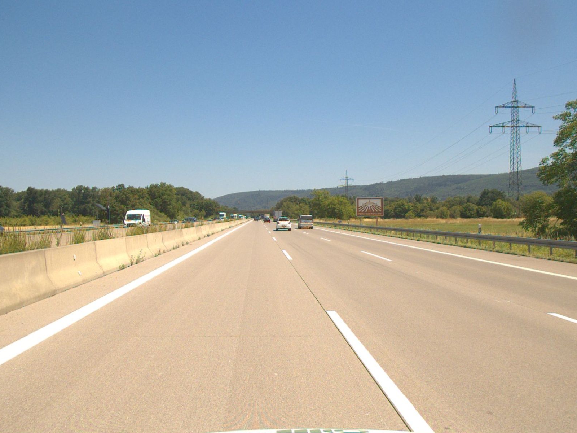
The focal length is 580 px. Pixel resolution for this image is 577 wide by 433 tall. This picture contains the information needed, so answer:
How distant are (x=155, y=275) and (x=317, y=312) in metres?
6.98

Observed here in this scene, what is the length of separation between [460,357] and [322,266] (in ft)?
40.8

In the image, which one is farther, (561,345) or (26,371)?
(561,345)

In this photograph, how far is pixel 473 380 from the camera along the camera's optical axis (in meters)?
5.62

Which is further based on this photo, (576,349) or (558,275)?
(558,275)

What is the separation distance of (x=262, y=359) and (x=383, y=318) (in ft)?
10.7

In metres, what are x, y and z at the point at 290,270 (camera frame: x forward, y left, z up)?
(17.24, -0.05, -1.51)

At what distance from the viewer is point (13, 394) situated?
16.6 feet

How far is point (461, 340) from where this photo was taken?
24.7 feet

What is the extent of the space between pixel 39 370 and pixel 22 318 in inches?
127

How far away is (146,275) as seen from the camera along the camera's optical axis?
1513cm

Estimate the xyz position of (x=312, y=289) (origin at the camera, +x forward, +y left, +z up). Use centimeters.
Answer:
(1267, -51, -151)

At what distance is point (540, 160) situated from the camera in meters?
38.1

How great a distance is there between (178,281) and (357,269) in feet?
20.3

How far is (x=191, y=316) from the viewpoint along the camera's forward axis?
29.7 ft

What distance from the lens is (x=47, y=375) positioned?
5.61 m

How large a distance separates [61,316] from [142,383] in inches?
161

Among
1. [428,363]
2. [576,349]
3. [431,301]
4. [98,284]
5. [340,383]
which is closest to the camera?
[340,383]

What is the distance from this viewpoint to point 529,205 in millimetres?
40234

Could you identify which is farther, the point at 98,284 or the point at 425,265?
the point at 425,265

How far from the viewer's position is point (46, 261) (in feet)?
37.1

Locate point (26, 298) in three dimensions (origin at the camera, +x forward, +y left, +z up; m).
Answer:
(9.85, 4.42, -1.32)

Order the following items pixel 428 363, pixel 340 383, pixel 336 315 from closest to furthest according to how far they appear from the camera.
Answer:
pixel 340 383, pixel 428 363, pixel 336 315
